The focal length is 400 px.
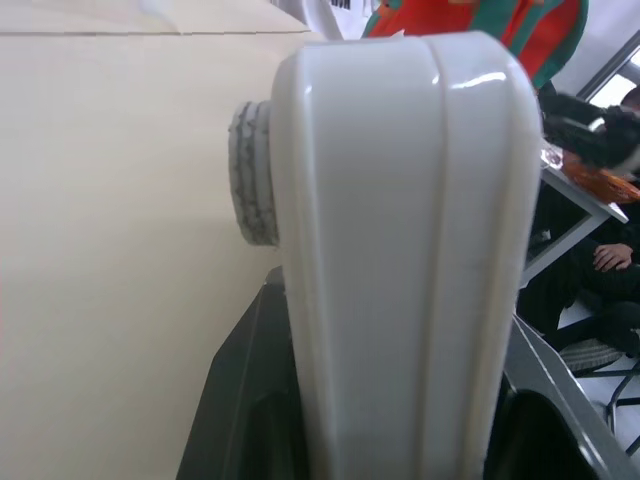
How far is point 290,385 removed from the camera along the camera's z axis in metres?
0.060

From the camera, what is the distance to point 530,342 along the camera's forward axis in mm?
71

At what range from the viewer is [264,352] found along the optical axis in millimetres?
65

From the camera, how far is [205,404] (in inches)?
2.30

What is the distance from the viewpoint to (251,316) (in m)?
0.072

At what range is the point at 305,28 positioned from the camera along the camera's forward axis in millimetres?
570
